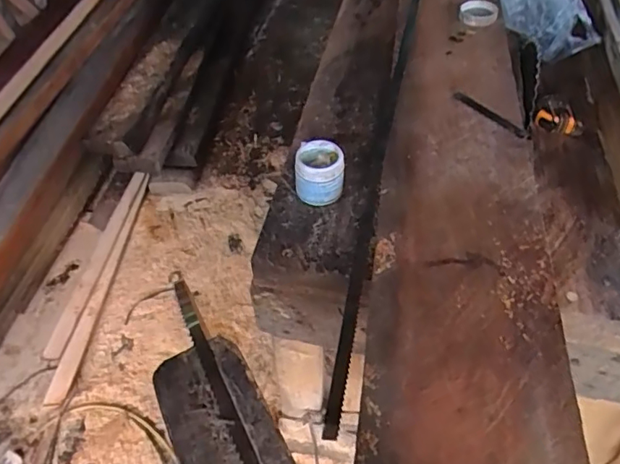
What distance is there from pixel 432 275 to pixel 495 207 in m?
0.142

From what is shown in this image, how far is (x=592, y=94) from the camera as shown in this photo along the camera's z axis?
91.7 cm

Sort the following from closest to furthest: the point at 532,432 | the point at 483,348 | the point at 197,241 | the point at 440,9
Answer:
the point at 532,432 < the point at 483,348 < the point at 440,9 < the point at 197,241

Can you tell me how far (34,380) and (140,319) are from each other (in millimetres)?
320

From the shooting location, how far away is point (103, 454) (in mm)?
1306

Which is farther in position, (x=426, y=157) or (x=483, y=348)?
(x=426, y=157)

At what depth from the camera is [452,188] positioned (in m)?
0.689

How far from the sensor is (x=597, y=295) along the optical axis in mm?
654

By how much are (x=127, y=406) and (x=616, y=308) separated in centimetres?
121.4

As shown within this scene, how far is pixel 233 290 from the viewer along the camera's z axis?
162.7 centimetres

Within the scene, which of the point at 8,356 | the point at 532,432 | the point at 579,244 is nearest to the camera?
the point at 532,432

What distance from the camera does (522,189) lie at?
68.0 centimetres

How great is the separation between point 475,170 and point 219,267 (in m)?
1.098

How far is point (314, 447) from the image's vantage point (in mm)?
1213

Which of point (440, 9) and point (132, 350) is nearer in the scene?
point (440, 9)

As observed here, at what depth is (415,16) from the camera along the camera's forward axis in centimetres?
99.0

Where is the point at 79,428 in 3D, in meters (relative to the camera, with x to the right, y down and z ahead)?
(-0.603, 0.516, 1.347)

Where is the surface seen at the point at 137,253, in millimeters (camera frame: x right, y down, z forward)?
(-581, 72, 1728)

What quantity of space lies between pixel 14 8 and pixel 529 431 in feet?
7.817

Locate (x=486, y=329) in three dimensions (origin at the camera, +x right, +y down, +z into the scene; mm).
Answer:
(189, 105, 548)

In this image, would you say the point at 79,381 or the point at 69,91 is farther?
the point at 69,91

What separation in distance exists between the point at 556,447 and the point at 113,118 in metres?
1.665

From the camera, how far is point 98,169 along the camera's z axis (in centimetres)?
187.2
